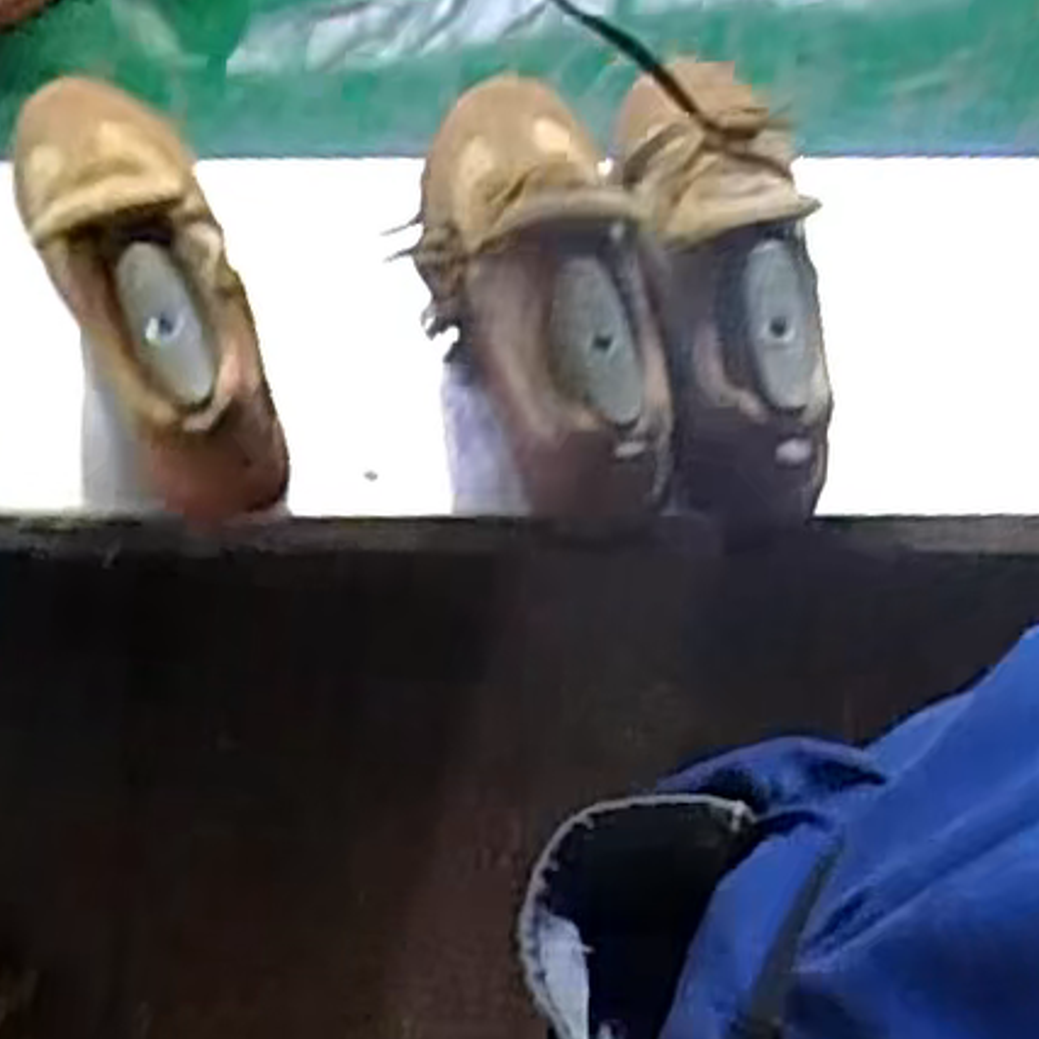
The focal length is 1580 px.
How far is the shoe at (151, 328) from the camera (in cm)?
86.4
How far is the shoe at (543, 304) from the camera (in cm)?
88.3
